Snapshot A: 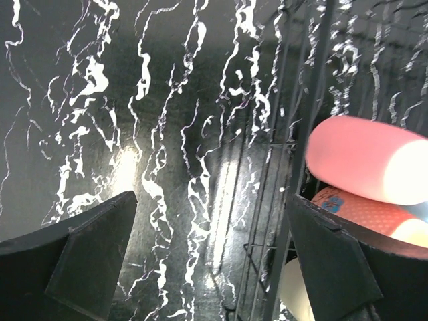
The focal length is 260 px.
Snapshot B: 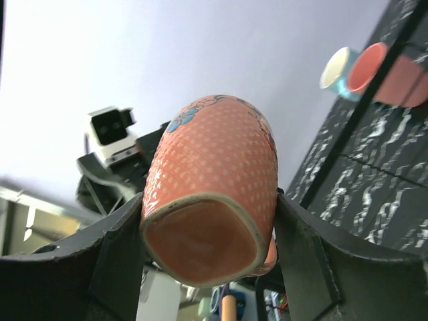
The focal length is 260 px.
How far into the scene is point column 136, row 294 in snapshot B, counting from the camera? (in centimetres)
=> 10.6 cm
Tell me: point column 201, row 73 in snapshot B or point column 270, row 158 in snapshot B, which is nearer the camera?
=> point column 270, row 158 in snapshot B
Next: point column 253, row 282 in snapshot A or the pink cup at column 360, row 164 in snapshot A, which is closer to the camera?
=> the pink cup at column 360, row 164 in snapshot A
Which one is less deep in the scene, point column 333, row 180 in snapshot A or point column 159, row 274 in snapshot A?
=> point column 333, row 180 in snapshot A
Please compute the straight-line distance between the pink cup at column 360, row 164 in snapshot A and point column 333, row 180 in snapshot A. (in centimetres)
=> 3.8 cm
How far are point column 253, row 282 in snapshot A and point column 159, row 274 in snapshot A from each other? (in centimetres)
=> 11.7 cm
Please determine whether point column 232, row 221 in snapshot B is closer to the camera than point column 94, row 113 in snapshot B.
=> yes
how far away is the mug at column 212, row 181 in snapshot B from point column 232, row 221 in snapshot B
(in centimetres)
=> 1.9 cm
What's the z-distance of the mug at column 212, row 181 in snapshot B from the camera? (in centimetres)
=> 10.4 cm
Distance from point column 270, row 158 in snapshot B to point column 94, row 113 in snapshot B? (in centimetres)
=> 27.3 cm
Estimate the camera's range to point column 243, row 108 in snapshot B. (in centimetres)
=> 15.3 cm
